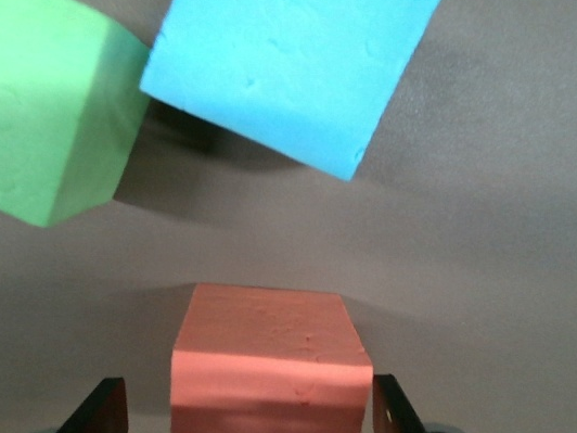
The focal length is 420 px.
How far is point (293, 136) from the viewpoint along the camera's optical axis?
11.2 centimetres

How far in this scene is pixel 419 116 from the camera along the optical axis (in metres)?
0.170

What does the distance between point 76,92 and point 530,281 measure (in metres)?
0.191

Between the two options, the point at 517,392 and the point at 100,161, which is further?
the point at 517,392

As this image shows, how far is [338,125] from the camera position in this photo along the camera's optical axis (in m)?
0.111

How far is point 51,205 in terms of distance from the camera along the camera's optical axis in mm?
113

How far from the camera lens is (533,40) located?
16.6 centimetres

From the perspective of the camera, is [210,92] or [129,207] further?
[129,207]

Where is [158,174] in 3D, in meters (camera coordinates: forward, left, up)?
(0.169, 0.052, 0.017)

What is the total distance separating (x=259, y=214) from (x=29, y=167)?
0.087 meters

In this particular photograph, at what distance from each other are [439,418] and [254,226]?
0.425ft

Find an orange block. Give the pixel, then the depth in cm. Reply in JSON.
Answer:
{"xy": [266, 383], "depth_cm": 12.5}

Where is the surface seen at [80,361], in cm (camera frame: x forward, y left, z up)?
(18.4, 9.4, -6.5)

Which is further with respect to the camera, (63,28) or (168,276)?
(168,276)

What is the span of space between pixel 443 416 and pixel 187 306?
0.435ft

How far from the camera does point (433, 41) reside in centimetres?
16.4

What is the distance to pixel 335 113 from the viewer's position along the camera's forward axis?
11.1cm

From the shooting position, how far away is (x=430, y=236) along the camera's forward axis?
18.0 centimetres
